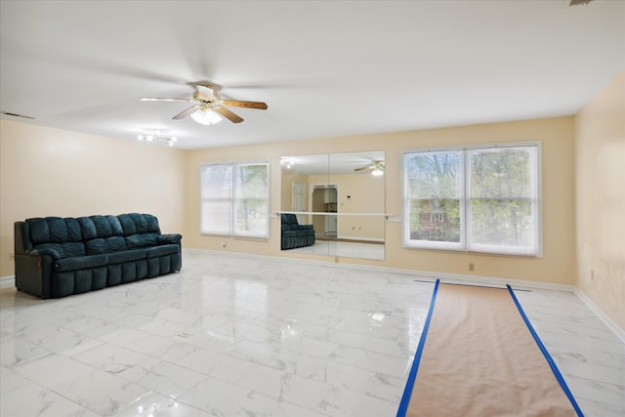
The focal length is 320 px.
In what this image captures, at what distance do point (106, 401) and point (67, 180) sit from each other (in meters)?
5.07

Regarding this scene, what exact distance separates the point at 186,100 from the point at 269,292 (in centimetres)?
267

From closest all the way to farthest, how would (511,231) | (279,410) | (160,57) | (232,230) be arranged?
(279,410) → (160,57) → (511,231) → (232,230)

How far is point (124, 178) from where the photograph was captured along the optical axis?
6582 millimetres

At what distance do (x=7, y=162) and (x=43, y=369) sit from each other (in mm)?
4167

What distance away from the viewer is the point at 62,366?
242 centimetres

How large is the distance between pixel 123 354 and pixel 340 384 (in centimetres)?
177

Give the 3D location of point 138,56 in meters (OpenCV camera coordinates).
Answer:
(-1.53, -1.34, 2.82)

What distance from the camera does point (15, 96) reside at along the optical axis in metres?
3.81

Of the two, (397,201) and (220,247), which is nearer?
(397,201)

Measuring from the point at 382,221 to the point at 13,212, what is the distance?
600 cm

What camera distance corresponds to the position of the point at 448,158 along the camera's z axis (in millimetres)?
5273

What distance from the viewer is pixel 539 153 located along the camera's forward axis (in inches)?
185

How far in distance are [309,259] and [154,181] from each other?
3.89 m

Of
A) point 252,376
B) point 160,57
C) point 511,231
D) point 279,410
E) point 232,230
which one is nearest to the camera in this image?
point 279,410

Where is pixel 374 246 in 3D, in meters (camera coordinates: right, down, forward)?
(1.14, 0.70, 5.91)

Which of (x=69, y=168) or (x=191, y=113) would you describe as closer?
(x=191, y=113)

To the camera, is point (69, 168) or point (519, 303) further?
point (69, 168)

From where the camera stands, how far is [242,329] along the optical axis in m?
3.16

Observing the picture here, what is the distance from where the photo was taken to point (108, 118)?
192 inches

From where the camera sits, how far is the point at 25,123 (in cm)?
512

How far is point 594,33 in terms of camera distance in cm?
241

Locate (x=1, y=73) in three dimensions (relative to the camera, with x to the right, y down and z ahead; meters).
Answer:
(-3.07, -1.33, 3.17)
